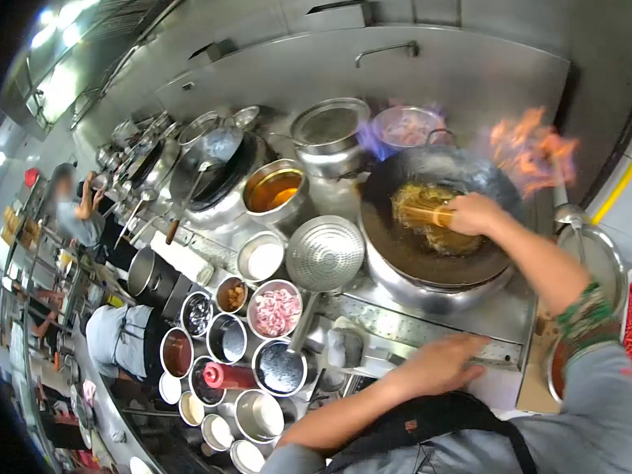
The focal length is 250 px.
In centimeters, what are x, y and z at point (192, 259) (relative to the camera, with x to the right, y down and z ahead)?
(-49.7, 8.5, 90.8)

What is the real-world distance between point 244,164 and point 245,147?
8.4 cm

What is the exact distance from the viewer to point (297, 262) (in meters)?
0.781

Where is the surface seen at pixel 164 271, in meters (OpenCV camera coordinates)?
(-0.964, 0.204, 1.353)

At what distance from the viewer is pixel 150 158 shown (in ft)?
4.999

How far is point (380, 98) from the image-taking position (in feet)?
2.869

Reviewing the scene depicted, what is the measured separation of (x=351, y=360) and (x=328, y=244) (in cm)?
35.6

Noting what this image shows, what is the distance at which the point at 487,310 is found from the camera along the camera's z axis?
57.4 centimetres

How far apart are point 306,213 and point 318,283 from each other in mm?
257

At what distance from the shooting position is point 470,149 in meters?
0.649

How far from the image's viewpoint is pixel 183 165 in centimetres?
115.2

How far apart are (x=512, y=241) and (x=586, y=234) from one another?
1.293 feet

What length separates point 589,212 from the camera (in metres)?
0.389

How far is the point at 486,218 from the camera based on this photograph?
13.07 inches

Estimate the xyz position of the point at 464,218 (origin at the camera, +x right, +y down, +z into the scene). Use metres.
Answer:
(0.253, -0.033, 0.376)

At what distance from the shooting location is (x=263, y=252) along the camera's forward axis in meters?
0.899

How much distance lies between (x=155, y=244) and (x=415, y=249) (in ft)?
3.896
